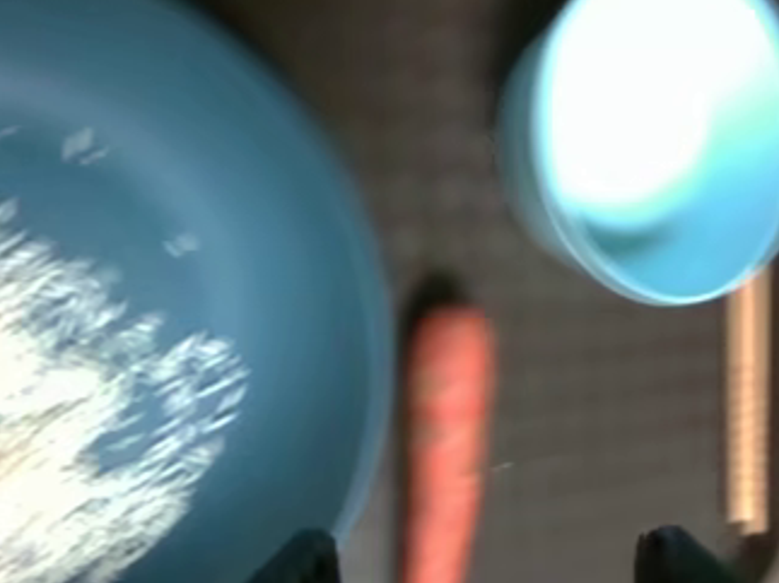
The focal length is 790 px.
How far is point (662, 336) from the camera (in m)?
0.331
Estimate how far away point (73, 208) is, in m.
0.220
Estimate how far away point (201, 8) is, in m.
0.236
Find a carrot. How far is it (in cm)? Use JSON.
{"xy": [449, 362], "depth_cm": 25.7}
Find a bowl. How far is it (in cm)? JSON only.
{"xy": [659, 87], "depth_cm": 30.8}
